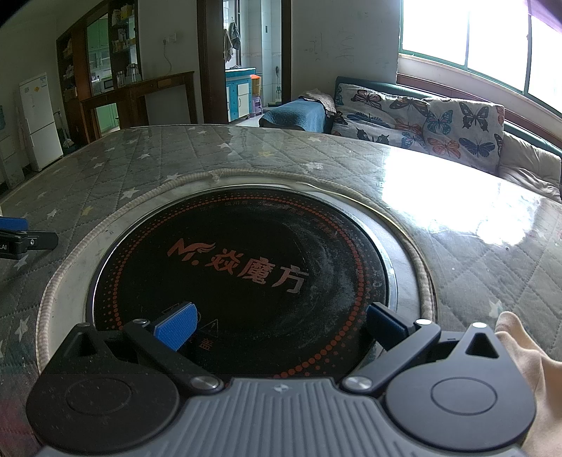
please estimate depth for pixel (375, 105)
Around 136.2 centimeters
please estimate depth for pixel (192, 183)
Around 28.8 centimeters
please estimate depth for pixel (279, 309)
Around 14.0 centimeters
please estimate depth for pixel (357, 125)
Around 135.4 centimeters
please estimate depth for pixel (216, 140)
Around 41.1 centimeters
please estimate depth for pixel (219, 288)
Around 17.4 centimeters
